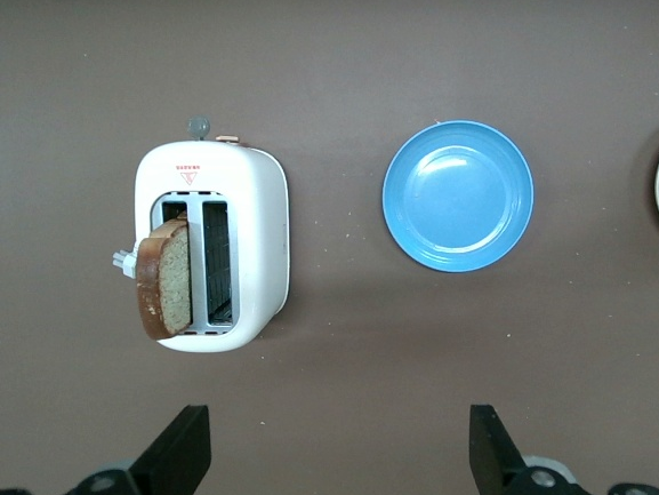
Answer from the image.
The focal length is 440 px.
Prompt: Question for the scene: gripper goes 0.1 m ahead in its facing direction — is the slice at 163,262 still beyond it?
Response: yes

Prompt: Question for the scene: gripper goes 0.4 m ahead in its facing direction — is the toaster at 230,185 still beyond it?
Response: no

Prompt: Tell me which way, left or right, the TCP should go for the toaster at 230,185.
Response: Left, that's it.

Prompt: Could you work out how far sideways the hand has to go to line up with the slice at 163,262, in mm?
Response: Probably 175 mm to the left.

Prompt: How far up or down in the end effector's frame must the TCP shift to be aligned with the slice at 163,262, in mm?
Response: Shift 28 mm up.

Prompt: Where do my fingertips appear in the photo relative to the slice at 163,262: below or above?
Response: The fingertips appear below the slice at 163,262 in the photo.

